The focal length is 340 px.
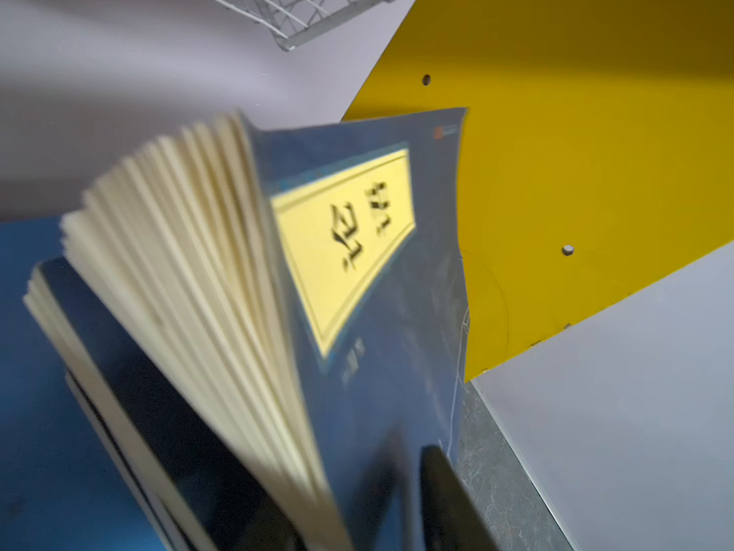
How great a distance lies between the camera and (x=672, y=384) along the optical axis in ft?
1.419

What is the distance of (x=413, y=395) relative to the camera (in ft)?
0.390

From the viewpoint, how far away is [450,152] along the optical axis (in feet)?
0.639

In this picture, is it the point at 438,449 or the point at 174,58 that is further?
the point at 174,58

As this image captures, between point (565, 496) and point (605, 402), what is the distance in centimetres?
15.6

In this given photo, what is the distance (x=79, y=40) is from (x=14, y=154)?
0.101 metres

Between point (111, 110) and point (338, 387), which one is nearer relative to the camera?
point (338, 387)

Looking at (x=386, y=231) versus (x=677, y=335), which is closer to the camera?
(x=386, y=231)

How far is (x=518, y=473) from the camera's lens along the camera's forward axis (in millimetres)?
495

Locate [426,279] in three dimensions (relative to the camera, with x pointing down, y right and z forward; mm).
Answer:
(2, 26, 150)

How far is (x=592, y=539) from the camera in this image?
512 millimetres

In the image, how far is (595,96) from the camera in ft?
0.539

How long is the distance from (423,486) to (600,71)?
18.4 centimetres

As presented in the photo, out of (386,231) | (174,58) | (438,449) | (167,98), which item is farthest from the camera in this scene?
(167,98)

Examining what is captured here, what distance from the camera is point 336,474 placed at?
7.4 cm

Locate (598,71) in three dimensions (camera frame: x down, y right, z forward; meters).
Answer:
(-0.089, 0.108, 0.162)

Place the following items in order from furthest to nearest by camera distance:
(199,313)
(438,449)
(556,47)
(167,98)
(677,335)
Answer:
(677,335)
(167,98)
(556,47)
(438,449)
(199,313)

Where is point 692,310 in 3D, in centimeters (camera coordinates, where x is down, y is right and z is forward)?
(3.9, 38.3, 41.2)

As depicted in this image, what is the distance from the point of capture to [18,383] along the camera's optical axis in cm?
12.3

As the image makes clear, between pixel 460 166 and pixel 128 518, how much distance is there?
0.722ft

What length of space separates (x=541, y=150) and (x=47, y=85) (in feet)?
1.070

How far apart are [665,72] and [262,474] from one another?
20.8cm

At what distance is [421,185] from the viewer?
0.154 meters
